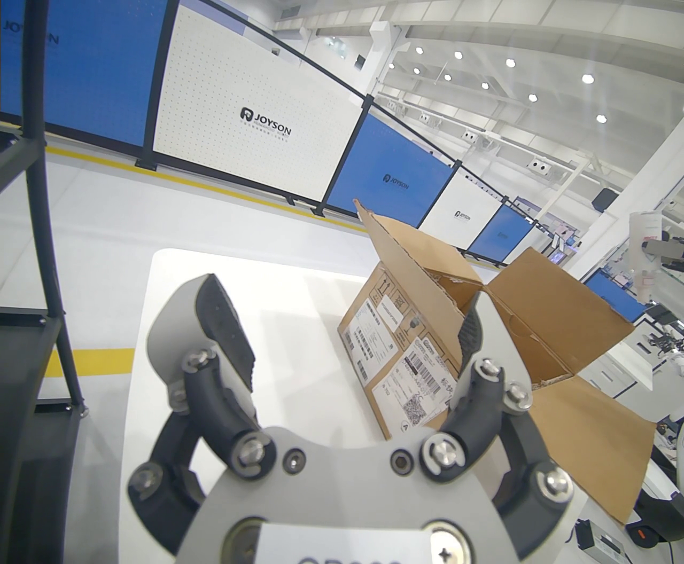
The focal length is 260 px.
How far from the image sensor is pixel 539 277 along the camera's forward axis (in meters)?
0.487

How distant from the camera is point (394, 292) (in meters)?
0.357

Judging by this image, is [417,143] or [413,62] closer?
[417,143]

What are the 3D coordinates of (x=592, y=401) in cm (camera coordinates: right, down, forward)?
(32.6, 16.1, 31.7)

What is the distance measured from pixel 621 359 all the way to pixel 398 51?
22.748 feet

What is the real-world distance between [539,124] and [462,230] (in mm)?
3769

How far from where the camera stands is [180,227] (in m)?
1.497

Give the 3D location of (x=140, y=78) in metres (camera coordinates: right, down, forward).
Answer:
(-1.349, -1.314, 1.522)

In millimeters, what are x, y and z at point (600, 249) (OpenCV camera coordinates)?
(4387, -568, 4186)

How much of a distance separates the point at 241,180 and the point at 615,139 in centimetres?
664.5

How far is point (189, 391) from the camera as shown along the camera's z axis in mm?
69

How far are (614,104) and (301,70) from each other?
561.0 centimetres

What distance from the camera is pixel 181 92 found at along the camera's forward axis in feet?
5.400

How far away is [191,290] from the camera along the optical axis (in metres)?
0.091

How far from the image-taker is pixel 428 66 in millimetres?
5754

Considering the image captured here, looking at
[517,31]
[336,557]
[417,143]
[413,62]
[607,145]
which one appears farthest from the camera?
[413,62]

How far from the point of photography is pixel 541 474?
0.197 feet

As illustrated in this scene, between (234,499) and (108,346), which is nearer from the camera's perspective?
(234,499)

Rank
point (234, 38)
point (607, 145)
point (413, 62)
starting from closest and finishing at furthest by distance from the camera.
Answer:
point (234, 38) < point (607, 145) < point (413, 62)

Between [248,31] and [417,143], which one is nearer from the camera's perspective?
[248,31]

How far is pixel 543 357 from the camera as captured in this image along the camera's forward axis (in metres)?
0.441

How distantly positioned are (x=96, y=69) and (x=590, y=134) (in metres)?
7.312

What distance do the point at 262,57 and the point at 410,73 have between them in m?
5.991
